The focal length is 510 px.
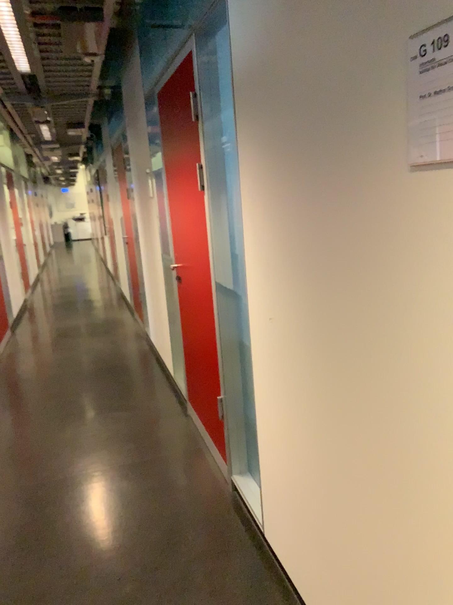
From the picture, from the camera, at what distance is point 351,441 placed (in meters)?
1.27

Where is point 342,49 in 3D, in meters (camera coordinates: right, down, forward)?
(0.25, -0.52, 1.07)

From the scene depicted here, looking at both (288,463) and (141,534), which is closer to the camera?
(288,463)

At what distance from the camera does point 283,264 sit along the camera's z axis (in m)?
1.55

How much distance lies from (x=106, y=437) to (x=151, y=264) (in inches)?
60.8

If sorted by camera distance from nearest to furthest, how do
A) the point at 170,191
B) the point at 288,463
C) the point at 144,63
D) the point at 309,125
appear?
the point at 309,125
the point at 288,463
the point at 170,191
the point at 144,63

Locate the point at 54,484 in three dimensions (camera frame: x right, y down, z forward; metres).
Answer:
(-0.93, 1.02, 2.73)

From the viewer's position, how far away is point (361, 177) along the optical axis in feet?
3.50

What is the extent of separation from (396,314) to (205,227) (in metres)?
1.67

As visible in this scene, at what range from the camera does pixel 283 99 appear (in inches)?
54.6

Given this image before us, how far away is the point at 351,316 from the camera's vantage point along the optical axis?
1.19 meters

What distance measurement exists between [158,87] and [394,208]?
100 inches

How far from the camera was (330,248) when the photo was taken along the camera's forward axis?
125 centimetres

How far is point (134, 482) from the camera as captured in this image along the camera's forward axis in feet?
8.87

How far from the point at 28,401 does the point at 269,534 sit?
256 cm

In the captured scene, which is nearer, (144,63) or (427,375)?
(427,375)

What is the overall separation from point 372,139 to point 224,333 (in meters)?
1.57

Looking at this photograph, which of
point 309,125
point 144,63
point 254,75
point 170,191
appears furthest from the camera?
point 144,63

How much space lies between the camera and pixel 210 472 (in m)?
2.72

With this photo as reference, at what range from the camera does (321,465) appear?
147 cm

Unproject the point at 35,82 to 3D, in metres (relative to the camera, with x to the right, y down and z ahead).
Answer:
(-1.17, -1.31, 3.12)

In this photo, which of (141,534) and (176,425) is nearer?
(141,534)

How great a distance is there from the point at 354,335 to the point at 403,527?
0.42m
